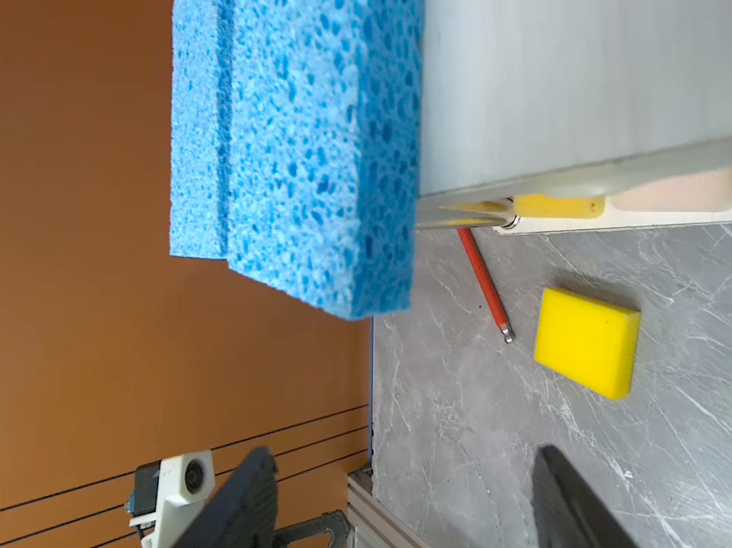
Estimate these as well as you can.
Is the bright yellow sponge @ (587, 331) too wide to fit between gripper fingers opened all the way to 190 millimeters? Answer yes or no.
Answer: No.
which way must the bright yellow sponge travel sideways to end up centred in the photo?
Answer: Left.
